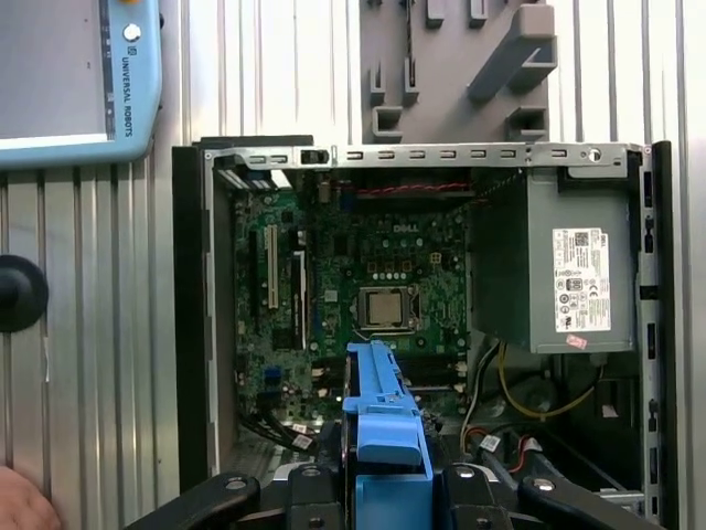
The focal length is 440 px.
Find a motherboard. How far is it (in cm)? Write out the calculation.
Pixel: (332, 276)
Edges: (237, 306), (468, 304)
Apparent size = sqrt((468 - 237)^2 + (306 - 304)^2) = 231 px
True size: about 24.5 cm
Depth = focal length * true size / apparent size = 440 * 24.5 / 231 = 46.7 cm
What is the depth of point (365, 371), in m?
0.199
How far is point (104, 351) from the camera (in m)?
0.471
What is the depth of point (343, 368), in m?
0.455
